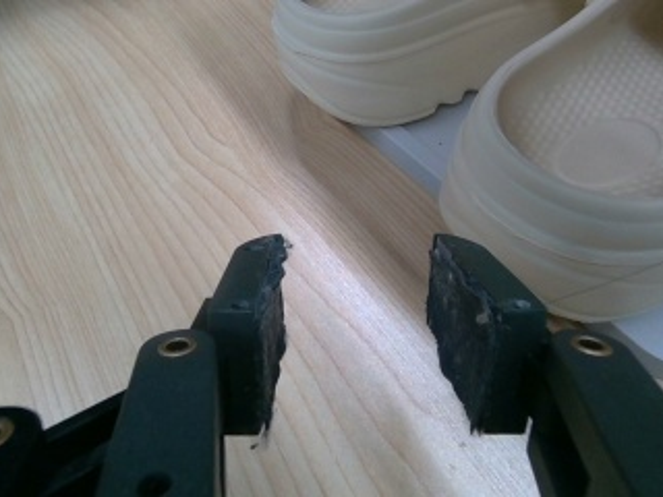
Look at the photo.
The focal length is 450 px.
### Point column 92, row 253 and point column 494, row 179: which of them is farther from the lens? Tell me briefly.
The more distant is point column 92, row 253.

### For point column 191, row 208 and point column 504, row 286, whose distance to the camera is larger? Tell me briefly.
Point column 191, row 208, by depth.

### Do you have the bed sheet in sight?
no

